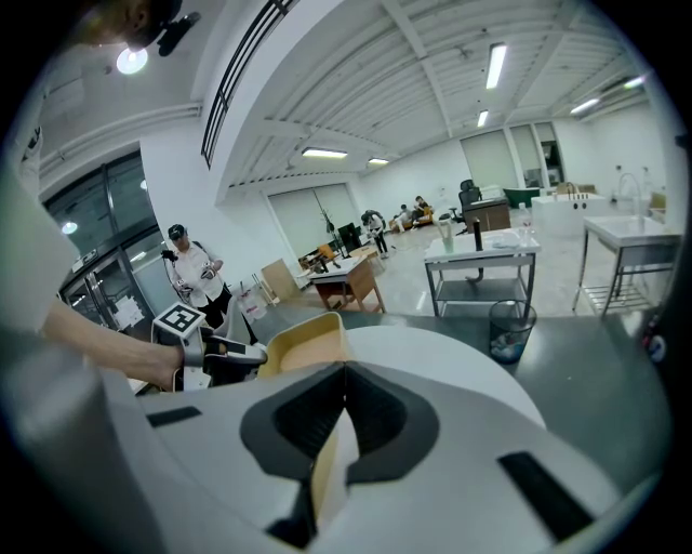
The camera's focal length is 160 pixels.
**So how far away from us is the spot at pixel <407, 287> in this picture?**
228 centimetres.

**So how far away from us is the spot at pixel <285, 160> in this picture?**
289 centimetres.

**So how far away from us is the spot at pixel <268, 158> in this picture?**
250 centimetres.

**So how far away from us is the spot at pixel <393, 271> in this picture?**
301 centimetres.

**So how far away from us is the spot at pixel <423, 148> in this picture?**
375 centimetres.

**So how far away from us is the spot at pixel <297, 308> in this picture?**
262 centimetres.

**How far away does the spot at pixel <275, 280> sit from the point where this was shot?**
355 centimetres.

